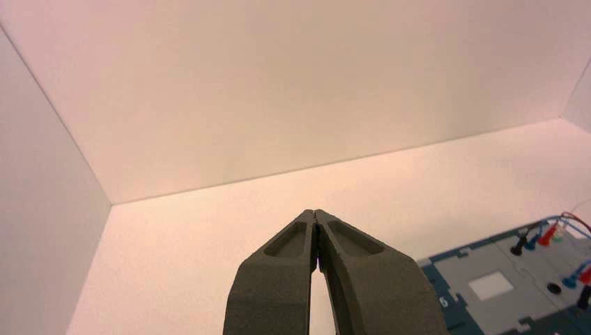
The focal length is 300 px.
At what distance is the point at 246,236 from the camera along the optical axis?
1.810 feet

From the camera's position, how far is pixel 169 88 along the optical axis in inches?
20.15

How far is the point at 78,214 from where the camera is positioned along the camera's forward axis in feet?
1.686

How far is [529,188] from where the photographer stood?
1.941ft

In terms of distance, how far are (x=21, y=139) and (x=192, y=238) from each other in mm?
291

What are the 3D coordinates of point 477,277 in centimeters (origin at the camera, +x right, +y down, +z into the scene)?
(23.5, 14.0, 38.6)

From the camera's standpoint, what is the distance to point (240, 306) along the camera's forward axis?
0.228 ft

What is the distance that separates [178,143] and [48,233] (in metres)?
0.245

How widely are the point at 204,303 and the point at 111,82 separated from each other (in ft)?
1.259

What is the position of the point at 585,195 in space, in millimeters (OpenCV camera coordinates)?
(552, 49, 567)

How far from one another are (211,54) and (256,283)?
484 millimetres

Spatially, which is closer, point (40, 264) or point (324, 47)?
point (40, 264)

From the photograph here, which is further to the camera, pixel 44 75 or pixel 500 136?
pixel 500 136

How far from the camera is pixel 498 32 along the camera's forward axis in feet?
1.874

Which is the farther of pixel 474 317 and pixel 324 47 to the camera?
pixel 324 47

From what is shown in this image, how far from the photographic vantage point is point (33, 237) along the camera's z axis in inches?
16.11

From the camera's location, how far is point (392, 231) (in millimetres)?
543

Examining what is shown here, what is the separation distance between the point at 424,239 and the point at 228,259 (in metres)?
0.342

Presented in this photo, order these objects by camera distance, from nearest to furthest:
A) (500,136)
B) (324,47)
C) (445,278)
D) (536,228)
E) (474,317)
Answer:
(474,317) < (445,278) < (536,228) < (324,47) < (500,136)

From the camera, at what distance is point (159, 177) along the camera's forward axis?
2.032 feet

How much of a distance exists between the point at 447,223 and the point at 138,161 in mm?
596

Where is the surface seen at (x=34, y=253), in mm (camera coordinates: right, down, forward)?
(-354, 115, 406)

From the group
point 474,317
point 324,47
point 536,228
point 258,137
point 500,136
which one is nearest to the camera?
point 474,317
